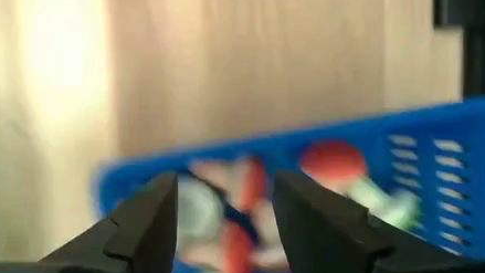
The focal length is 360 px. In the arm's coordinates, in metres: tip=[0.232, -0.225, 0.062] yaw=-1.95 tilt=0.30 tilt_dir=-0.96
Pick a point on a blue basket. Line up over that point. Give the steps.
Blue basket: at (452, 158)
Going straight down, the gripper lands at: (186, 152)
Gap right in the image ≈ 0.105 m
Gap up in the image ≈ 0.002 m
Image right, in the arm's axes = (cos(yaw), sin(yaw)) = (cos(-1.95), sin(-1.95)) = (-0.370, -0.929)
Image up, in the arm's axes = (-sin(yaw), cos(yaw)) = (0.929, -0.370)
Move = gap right × image right + gap up × image up = 0.105 × (-0.370, -0.929) + 0.002 × (0.929, -0.370) = (-0.037, -0.098) m
New position = tip + move = (0.232, -0.225) + (-0.037, -0.098) = (0.195, -0.323) m
Length of the move = √((-0.037)² + (-0.098)²) = 0.105 m
Lined up before the move (within 0.02 m)? 0.105 ≥ 0.02, so no
